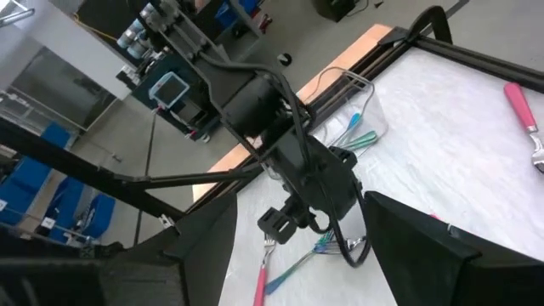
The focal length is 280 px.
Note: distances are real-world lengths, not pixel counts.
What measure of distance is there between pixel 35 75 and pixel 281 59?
377.9 cm

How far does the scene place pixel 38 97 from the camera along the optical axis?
4098 mm

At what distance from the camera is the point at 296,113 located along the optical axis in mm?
305

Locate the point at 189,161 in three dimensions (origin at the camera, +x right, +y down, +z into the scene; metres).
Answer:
(-0.875, 0.078, 2.863)

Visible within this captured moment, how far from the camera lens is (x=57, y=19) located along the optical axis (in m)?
3.81

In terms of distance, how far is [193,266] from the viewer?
64mm

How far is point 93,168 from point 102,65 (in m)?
4.58

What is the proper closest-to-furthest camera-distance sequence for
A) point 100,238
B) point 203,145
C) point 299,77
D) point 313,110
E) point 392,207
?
point 392,207
point 313,110
point 299,77
point 203,145
point 100,238

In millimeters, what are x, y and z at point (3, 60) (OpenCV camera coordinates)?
(-3663, -1275, 3711)

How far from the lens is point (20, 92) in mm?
3914

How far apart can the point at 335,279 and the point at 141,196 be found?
47.0 centimetres

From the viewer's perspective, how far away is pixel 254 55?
334.1 centimetres

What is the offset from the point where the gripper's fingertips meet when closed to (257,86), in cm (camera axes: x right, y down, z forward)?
(-2.7, -9.3, 19.1)

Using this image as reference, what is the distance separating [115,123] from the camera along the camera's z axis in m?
5.08

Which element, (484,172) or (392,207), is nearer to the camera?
(392,207)

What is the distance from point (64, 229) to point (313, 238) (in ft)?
10.91

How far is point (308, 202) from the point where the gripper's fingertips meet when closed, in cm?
19.8

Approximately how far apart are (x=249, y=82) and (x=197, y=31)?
0.10m

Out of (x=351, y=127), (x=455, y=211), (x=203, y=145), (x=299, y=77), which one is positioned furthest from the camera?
(x=203, y=145)

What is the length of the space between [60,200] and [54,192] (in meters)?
0.19

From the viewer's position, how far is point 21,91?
397.6 cm

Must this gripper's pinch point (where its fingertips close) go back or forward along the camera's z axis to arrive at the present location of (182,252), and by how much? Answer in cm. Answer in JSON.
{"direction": "back", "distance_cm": 4.9}

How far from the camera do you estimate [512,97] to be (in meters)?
0.42

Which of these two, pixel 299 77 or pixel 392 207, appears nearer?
pixel 392 207

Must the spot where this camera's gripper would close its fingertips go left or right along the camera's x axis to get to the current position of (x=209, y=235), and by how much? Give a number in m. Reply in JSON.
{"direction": "left", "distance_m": 0.027}

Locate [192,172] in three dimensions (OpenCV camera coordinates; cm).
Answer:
(-79.1, 17.3, 269.7)

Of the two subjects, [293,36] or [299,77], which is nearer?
[299,77]
